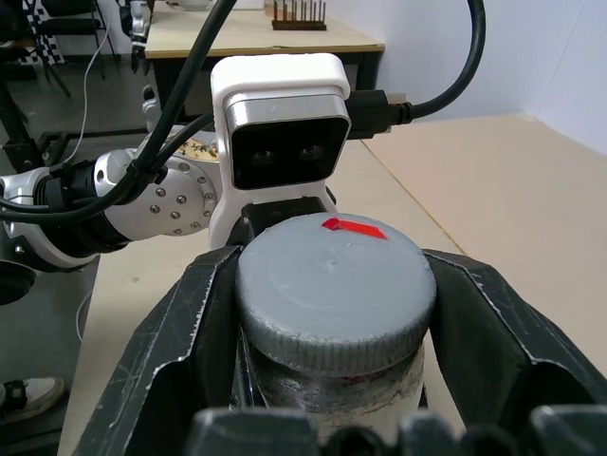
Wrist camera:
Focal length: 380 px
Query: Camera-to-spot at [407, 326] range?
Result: 76 mm.
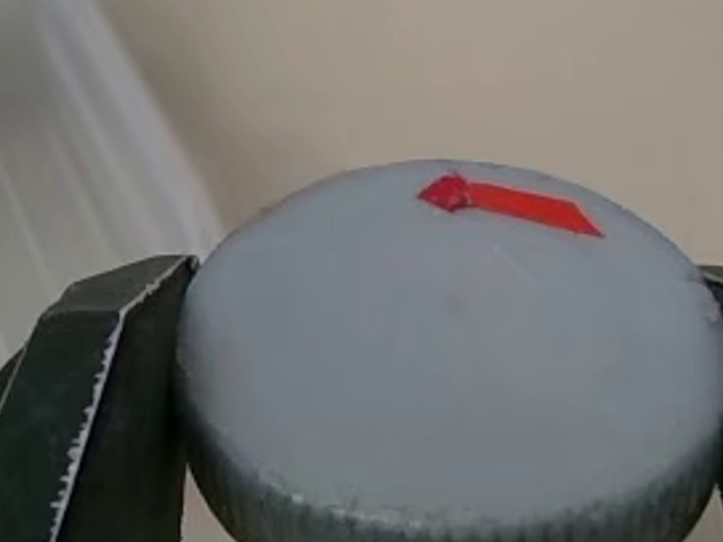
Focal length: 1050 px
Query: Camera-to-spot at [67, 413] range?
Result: 69 mm.
